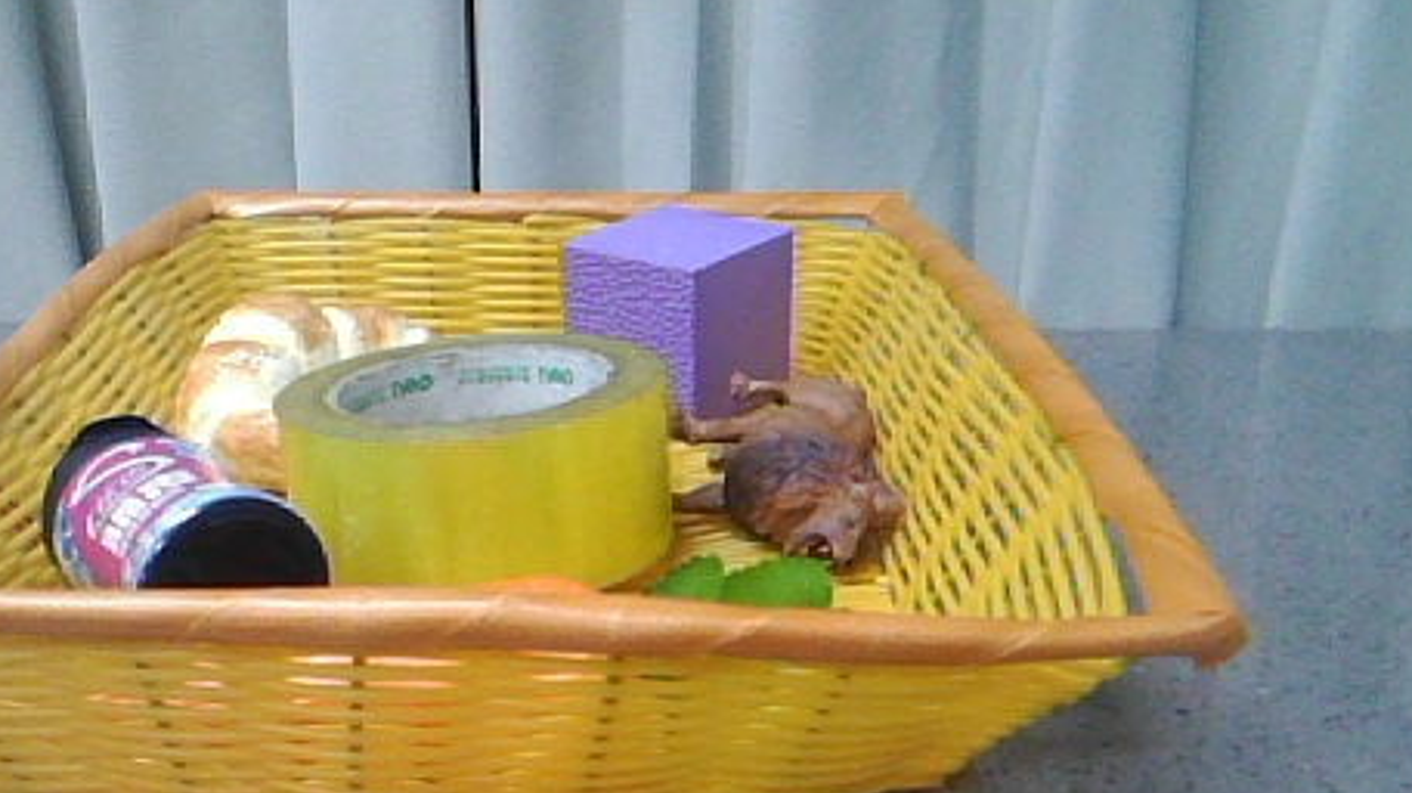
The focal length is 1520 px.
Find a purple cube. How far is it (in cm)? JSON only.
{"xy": [679, 305], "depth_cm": 50.7}
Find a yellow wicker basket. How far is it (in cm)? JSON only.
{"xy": [407, 692], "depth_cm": 26.9}
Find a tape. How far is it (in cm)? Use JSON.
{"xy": [472, 463], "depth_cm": 38.2}
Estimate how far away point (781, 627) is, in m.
0.256
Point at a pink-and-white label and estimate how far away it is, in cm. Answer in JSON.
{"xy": [178, 512], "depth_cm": 34.2}
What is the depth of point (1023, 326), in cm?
41.8
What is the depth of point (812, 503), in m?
0.425
